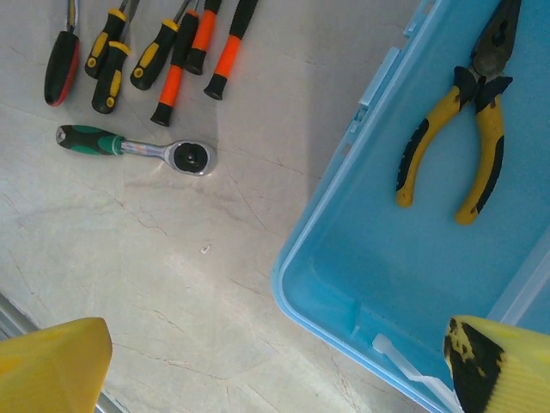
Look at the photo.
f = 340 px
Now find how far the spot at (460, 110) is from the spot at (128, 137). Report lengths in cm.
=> About 26.1 cm.
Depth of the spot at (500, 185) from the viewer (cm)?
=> 21.7 cm or so.
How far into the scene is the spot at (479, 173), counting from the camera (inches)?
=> 8.5 in from the camera.
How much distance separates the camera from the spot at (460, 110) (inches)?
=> It's 8.6 in away.
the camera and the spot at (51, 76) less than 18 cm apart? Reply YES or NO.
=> NO.
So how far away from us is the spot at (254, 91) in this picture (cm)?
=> Roughly 26.6 cm from the viewpoint.
